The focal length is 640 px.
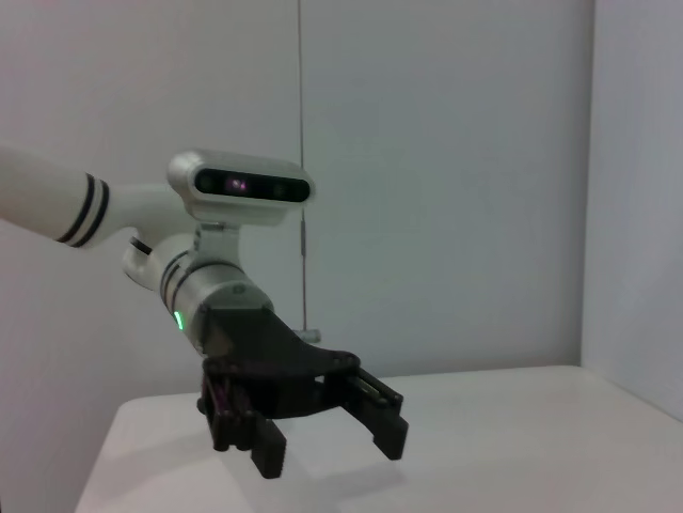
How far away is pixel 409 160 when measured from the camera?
773mm

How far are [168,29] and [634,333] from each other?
2.049ft

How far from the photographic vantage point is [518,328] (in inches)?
33.29

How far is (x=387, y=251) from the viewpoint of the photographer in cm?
78.9

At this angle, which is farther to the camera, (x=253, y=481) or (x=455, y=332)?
(x=455, y=332)

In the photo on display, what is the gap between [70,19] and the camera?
0.685 meters

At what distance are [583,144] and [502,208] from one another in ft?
0.424

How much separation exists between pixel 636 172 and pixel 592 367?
0.258 m

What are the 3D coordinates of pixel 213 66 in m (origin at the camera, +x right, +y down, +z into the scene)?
(-0.148, -0.210, 0.715)

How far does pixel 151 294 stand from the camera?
2.475ft

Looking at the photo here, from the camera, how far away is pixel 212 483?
1.822 ft

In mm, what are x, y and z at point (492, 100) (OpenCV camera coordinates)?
(172, -188, 779)

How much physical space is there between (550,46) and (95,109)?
0.527m

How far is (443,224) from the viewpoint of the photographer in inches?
31.37

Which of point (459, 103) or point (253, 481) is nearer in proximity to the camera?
point (253, 481)

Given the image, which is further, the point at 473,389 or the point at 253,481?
the point at 473,389

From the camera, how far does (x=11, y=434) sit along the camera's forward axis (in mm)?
757

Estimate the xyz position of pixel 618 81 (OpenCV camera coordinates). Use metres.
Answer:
(0.310, -0.202, 0.750)

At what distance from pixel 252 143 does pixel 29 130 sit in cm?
23.4

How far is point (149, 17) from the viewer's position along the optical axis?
69.6cm
